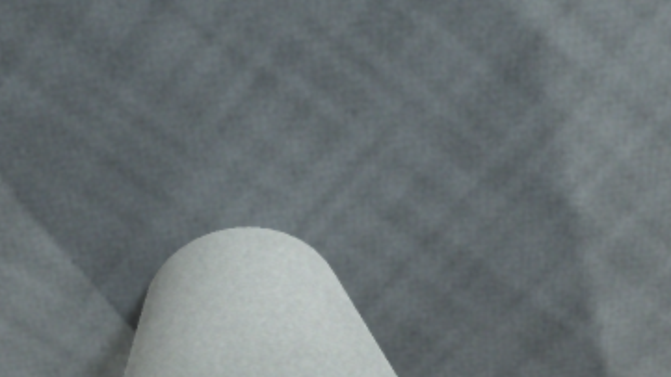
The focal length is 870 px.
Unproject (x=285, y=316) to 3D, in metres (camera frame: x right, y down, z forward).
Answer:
(-0.009, 0.023, 0.156)

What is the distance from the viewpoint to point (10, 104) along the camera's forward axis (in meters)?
0.176

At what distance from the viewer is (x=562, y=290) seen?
220mm

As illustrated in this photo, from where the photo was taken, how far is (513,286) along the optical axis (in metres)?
0.217

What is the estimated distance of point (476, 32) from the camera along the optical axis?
0.616 feet

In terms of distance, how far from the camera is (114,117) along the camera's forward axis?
18.2 centimetres

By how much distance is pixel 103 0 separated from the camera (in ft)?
0.561

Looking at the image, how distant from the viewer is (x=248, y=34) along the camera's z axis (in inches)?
7.06

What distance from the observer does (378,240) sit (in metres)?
0.205

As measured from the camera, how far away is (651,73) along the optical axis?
0.199 m
